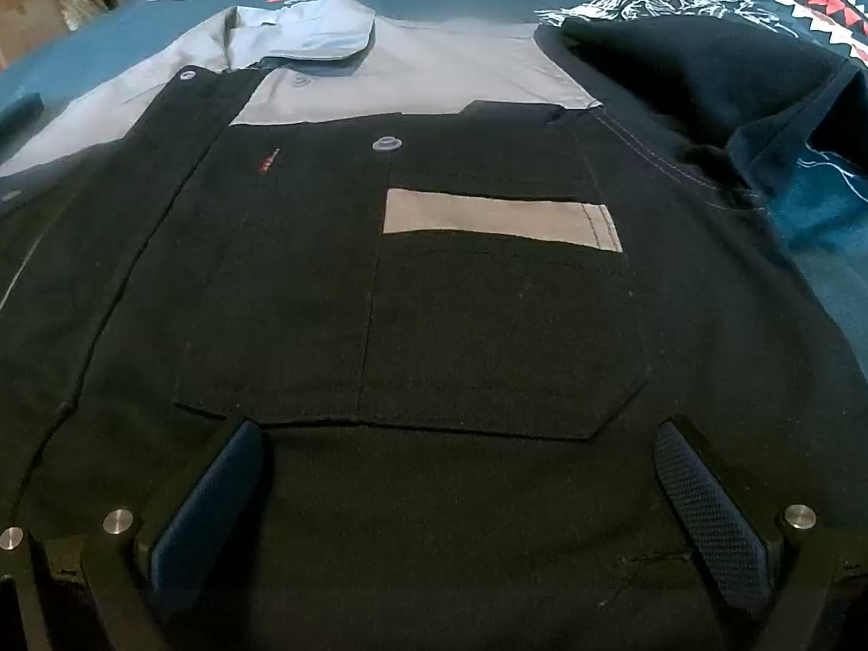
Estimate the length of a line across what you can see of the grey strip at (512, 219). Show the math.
Physical size ≈ 7.1 cm
Edges: (385, 210), (614, 228)
Size in pixels = √((614 - 385)² + (228 - 210)²) = 230 px
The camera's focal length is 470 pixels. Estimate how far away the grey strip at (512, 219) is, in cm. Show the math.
Distance = focal length · physical size / size in pixels = 470 · 7.1 / 230 = 14.5 cm
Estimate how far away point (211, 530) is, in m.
0.07
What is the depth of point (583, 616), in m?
0.07
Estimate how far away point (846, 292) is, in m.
0.12
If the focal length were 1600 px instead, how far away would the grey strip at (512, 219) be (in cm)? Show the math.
Distance = focal length · physical size / size in pixels = 1600 · 7.1 / 230 = 49.4 cm
